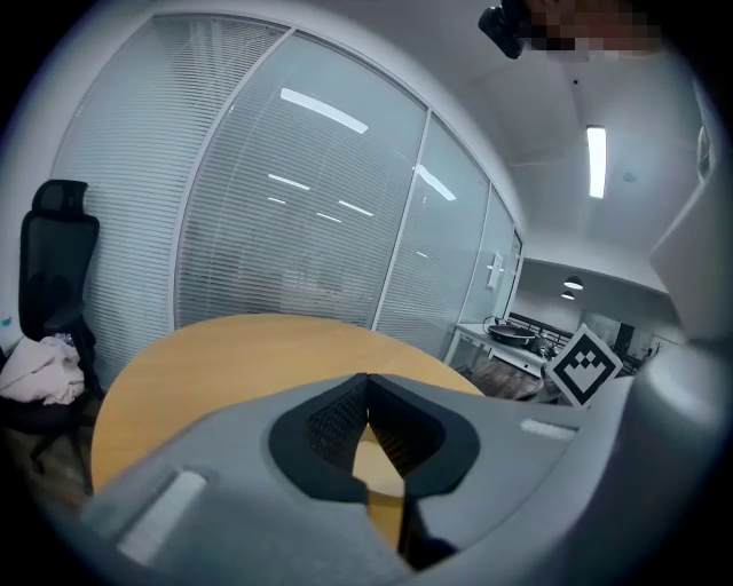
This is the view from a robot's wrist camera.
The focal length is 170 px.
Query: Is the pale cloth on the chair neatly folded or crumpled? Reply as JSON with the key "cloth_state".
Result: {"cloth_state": "crumpled"}
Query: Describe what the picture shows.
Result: A fisheye view from a gripper shows an office-like room with a round table in front of a glass partition wall.
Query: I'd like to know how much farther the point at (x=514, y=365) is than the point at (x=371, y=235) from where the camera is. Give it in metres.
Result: 1.827 meters
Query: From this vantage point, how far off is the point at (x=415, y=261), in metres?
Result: 1.145 meters
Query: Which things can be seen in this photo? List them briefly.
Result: There is a round wooden table, a black office chair with a pale cloth on it, a glass partition with blinds, a black pan, a black-and-white marker and a gripper.
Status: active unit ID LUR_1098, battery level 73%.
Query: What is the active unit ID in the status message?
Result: The active unit ID is LUR_1098.
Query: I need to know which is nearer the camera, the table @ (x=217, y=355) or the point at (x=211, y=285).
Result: the table @ (x=217, y=355)
